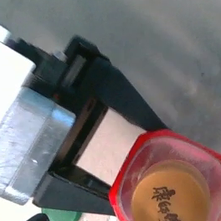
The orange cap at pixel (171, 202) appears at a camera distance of 124 mm.
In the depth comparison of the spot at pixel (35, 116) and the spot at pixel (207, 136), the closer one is the spot at pixel (35, 116).
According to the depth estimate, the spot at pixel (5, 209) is 364 mm from the camera.
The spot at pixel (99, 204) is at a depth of 194 mm.
